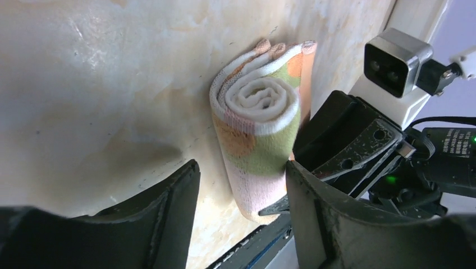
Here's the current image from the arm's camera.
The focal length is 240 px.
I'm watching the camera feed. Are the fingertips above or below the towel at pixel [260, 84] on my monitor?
below
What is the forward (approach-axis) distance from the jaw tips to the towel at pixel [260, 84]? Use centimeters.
3.8
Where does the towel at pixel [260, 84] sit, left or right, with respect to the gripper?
right
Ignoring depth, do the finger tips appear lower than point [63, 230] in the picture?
no
